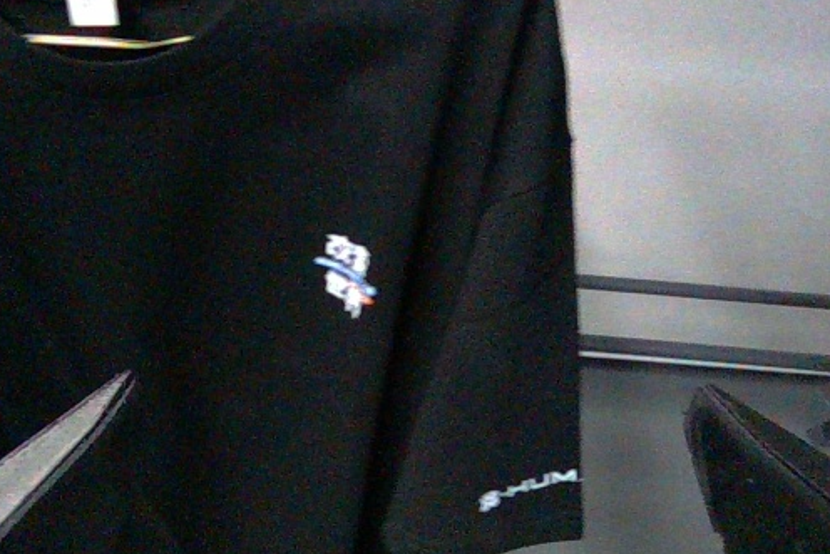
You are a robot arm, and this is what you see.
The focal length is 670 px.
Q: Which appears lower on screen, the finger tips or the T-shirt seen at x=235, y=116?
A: the finger tips
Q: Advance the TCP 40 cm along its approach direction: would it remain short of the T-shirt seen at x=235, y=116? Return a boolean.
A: false
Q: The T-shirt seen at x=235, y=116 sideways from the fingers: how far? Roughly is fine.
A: left: 6 cm
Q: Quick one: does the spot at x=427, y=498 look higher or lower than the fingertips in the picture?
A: lower
